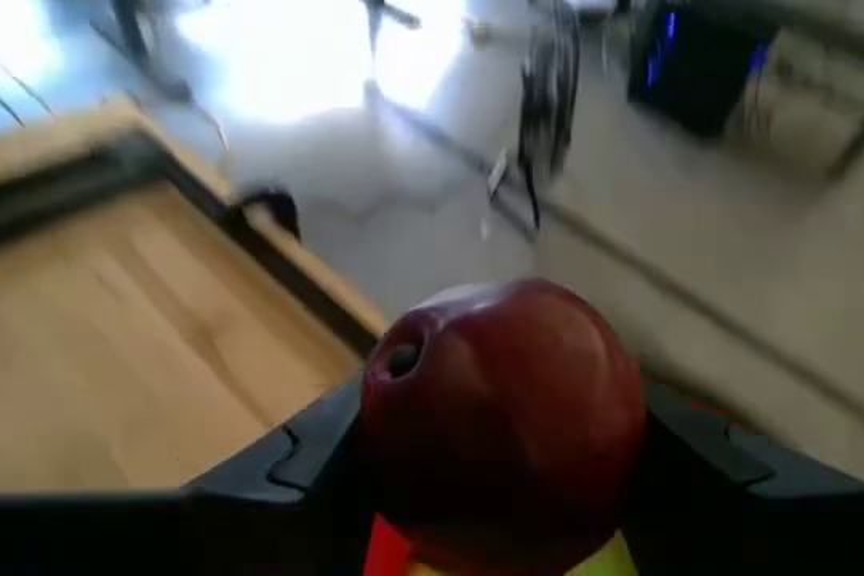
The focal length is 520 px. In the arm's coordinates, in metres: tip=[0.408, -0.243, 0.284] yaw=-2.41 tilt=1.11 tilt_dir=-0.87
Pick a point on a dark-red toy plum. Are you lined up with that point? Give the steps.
Dark-red toy plum: pixel (501, 420)
Going straight down, the gripper lands at: (497, 377)
Gap right in the picture ≈ -0.004 m
Gap up in the picture ≈ -0.026 m
Picture right, in the arm's axes = (cos(yaw), sin(yaw)) = (cos(-2.41), sin(-2.41)) = (-0.744, -0.668)
Picture up, in the arm's axes = (-sin(yaw), cos(yaw)) = (0.668, -0.744)
Move = gap right × picture right + gap up × picture up = -0.004 × (-0.744, -0.668) + (-0.026) × (0.668, -0.744) = (-0.014, 0.022) m
New position = tip + move = (0.408, -0.243) + (-0.014, 0.022) = (0.394, -0.221) m
Length of the move = √((-0.014)² + 0.022²) = 0.026 m
Lined up (within 0.02 m)? 0.026 ≥ 0.02, so no
